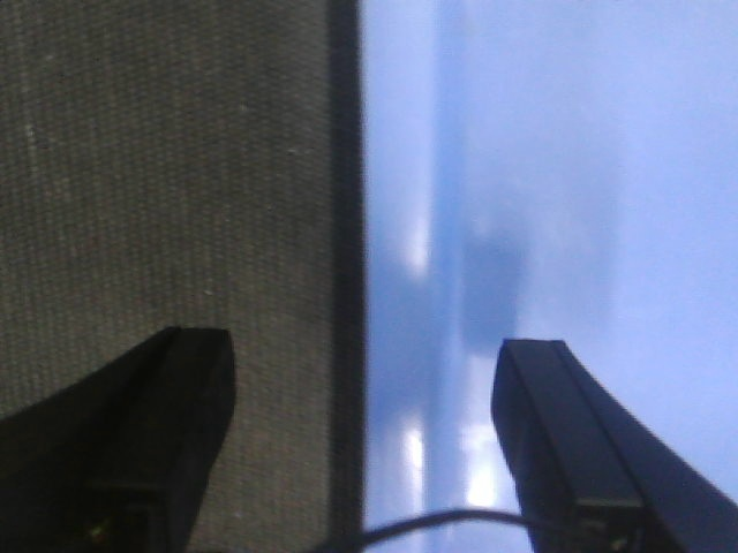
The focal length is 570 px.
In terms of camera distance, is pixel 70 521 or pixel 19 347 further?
pixel 19 347

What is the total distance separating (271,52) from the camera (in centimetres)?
15.1

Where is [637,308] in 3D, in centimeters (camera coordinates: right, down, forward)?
(7.4, 1.5, 15.1)

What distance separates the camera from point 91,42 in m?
0.148

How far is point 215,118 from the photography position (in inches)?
6.00

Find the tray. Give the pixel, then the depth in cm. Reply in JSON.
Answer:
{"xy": [555, 174], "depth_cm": 14.6}

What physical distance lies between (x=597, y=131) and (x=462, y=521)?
0.115m

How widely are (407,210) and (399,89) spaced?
0.104 feet

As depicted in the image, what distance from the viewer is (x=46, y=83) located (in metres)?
0.152

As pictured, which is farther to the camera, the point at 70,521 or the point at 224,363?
the point at 224,363

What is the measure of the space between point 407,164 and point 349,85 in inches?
1.01

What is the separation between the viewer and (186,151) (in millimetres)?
153

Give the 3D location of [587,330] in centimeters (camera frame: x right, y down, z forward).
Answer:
(6.0, 2.0, 14.8)

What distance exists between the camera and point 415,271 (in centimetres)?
15.6

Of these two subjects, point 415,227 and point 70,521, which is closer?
point 70,521

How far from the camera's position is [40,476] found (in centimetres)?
6.8

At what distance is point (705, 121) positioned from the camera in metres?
0.141

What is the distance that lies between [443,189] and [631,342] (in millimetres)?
64
